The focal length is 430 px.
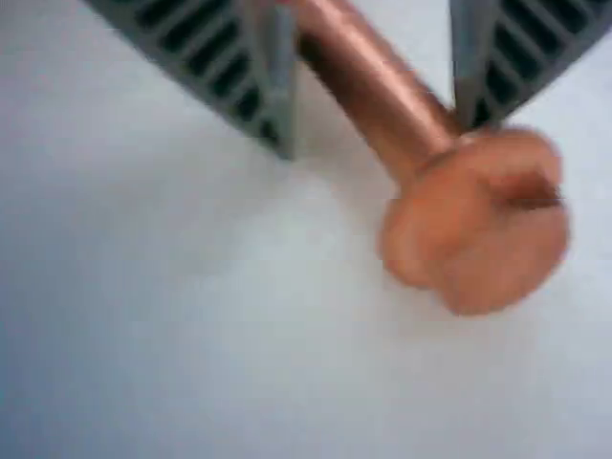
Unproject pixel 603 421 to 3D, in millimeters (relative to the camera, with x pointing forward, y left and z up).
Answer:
(153, -106, -68)

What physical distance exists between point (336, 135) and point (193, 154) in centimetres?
4.5

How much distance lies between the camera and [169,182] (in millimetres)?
141

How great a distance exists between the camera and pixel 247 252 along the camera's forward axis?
14.9 cm

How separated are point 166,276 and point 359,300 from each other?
72mm

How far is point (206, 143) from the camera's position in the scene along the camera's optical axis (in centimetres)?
13.1

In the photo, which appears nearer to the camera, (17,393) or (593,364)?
(593,364)

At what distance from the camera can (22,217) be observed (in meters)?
0.16

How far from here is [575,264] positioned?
124mm

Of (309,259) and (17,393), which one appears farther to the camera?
(17,393)

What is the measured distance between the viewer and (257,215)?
0.14 m

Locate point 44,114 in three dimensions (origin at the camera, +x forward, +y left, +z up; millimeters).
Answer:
(138, 83, 37)

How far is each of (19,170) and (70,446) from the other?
0.15 m

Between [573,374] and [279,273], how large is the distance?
104 millimetres

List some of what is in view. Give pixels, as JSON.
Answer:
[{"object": "copper bolt", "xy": [469, 220]}]

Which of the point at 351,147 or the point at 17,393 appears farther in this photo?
the point at 17,393

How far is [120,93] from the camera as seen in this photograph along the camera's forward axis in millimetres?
128

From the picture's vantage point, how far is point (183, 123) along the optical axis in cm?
12.9
